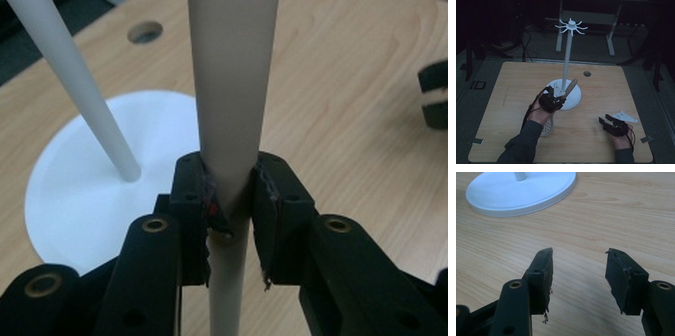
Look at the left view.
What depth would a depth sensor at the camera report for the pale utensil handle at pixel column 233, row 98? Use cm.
7.7
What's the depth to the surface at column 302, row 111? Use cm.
31.7
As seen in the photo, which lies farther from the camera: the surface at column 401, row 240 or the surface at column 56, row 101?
surface at column 56, row 101
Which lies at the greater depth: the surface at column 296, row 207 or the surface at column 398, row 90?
surface at column 398, row 90
